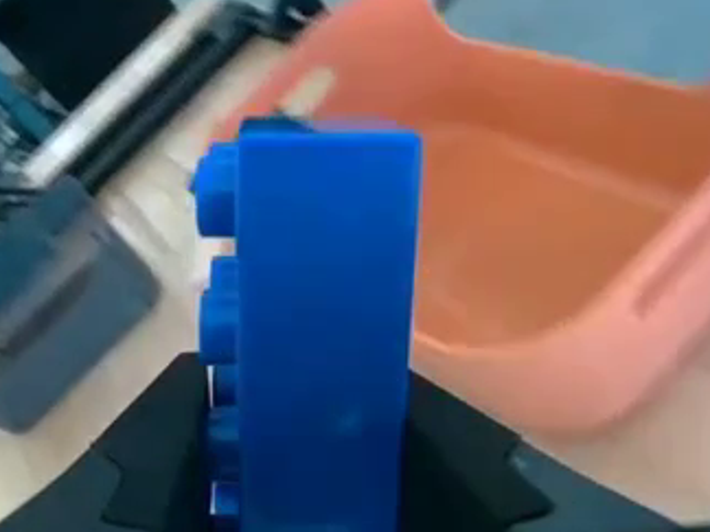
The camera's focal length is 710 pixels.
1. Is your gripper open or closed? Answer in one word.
Open
2. Check whether the distance from the camera to the blue block at pixel column 321, row 401 is below 50 millimetres.
No.
3. How much distance separates the camera from pixel column 375, row 425, in mm? No need to be exact. Leave out the unit.
83
4. How far off is the blue block at pixel column 321, row 401 from pixel column 375, row 425, in mm? No need to be exact. Leave out the unit.
7
5. Camera-to-pixel column 299, row 270 range, in mm? No need to be exact. Leave out the unit.
78
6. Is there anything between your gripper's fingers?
Yes, there is an object between them.
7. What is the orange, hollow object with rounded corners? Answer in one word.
Bin
